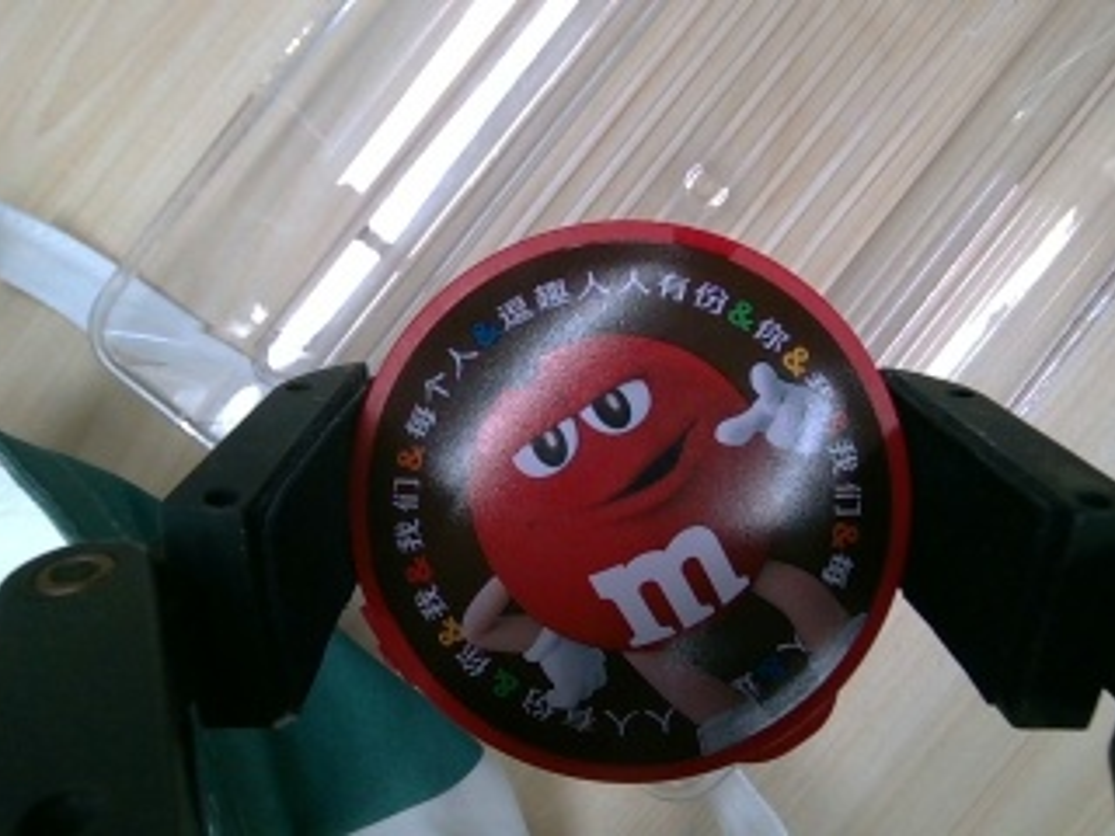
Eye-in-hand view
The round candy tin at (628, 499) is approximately 7 cm in width.
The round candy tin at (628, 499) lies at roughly 9 cm from the camera.
